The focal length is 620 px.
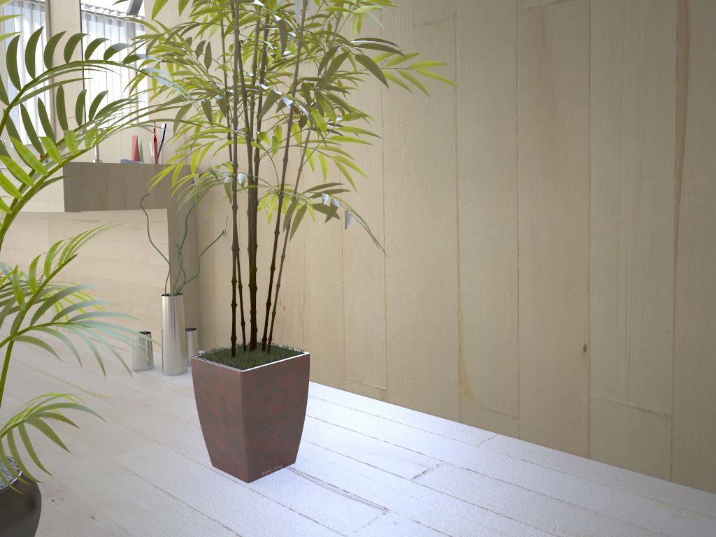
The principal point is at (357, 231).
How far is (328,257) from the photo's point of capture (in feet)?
6.71

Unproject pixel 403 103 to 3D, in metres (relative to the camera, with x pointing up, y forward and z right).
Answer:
(0.37, 1.80, 0.13)

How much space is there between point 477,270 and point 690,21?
755mm

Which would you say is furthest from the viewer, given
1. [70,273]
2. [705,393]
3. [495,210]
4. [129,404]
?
[70,273]

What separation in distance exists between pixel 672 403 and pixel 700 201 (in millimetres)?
443

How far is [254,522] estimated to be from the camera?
122 centimetres

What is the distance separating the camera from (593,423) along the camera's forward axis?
147 cm

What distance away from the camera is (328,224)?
2037mm

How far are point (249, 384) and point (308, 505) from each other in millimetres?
277

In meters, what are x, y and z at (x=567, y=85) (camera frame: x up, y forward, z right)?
(0.34, 1.46, 0.50)

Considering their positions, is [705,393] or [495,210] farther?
[495,210]

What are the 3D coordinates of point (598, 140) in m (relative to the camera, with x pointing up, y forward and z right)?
(0.21, 1.42, 0.55)

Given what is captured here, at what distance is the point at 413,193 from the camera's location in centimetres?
179

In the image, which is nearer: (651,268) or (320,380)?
(651,268)

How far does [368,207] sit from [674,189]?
2.88ft

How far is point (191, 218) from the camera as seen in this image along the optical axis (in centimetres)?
255

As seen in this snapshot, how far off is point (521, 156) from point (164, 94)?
68.0 inches

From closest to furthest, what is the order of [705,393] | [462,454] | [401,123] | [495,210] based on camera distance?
[705,393] < [462,454] < [495,210] < [401,123]

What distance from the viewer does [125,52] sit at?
2897mm

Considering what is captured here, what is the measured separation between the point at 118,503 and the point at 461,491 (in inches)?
28.6

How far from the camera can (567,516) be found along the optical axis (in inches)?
47.9

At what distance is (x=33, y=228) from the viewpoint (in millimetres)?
3429

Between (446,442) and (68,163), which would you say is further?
(68,163)
